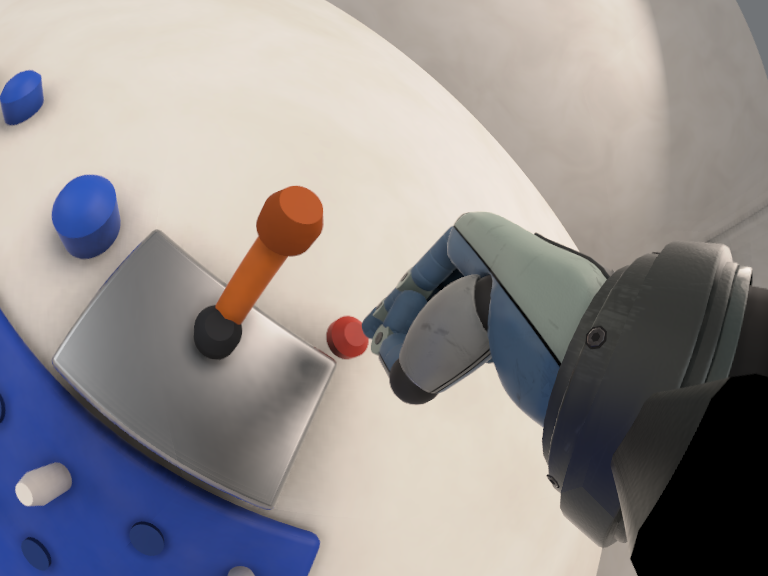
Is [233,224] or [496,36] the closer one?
[233,224]

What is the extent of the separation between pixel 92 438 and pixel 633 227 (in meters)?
2.418

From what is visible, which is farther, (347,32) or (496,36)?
(496,36)

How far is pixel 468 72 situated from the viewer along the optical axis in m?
1.254

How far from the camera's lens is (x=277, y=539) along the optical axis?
4.78 inches

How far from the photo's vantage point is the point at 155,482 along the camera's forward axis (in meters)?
0.098

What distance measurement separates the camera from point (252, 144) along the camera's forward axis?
0.797 feet

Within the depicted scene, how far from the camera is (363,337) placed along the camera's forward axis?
0.615 feet

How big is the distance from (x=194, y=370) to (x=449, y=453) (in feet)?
0.762

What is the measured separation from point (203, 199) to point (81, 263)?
10.9cm

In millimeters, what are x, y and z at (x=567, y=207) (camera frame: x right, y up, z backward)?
(1214, 533, -1630)

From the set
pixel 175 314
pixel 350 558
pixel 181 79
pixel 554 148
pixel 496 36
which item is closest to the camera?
pixel 175 314

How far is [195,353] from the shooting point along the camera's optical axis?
124 millimetres

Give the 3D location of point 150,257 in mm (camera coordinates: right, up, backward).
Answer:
(-126, 16, -123)

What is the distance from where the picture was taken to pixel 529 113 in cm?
130.5

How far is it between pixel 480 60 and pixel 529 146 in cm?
58.0

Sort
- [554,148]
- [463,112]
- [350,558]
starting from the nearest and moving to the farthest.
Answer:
[350,558], [463,112], [554,148]

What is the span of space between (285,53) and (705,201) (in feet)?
8.151

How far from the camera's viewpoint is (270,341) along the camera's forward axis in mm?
151

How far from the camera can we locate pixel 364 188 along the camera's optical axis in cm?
31.5

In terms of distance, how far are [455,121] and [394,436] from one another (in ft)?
2.282

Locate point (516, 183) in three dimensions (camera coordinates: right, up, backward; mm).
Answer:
(370, 292, -728)

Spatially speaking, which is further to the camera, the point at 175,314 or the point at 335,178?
the point at 335,178
